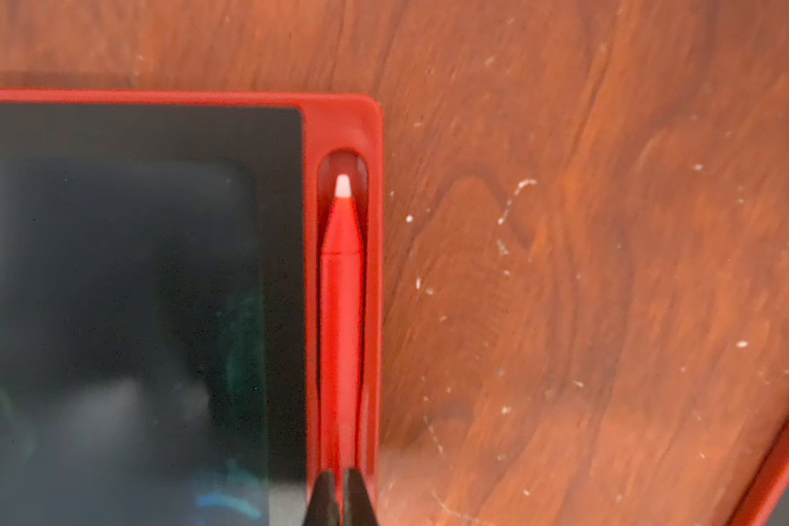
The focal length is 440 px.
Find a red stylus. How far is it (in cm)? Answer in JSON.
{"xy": [344, 245], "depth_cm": 8.4}
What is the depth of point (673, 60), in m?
0.085
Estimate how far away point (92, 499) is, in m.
0.100
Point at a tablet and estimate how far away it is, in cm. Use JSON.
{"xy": [22, 275], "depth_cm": 8.7}
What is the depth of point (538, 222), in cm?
9.2
